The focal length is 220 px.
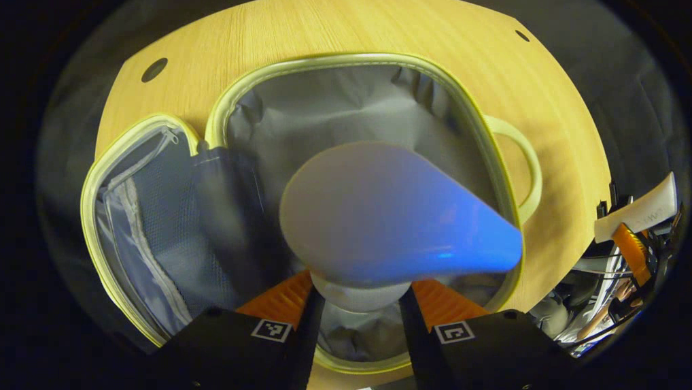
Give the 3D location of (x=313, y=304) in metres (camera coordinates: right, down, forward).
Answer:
(-0.019, 0.069, 0.106)

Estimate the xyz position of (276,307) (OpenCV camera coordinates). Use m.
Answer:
(-0.037, 0.066, 0.095)

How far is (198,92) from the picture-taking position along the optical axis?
0.204 meters

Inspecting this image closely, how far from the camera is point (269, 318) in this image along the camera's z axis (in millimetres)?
85

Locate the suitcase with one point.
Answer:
(364, 62)

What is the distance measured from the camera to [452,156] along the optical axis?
18.6 cm

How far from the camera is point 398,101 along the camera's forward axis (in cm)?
19.3

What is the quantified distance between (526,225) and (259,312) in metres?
0.320

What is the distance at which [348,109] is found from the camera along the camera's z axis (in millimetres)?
196

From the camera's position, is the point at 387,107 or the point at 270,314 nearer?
the point at 270,314

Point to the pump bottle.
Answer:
(391, 215)

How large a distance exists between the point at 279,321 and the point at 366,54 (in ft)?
0.734

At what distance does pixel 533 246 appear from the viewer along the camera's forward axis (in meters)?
0.216

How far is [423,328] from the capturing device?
7.5 centimetres

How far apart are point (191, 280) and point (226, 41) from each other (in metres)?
0.363

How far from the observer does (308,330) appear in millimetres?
84

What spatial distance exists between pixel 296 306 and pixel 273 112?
0.177m

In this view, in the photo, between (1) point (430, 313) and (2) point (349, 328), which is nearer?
(1) point (430, 313)
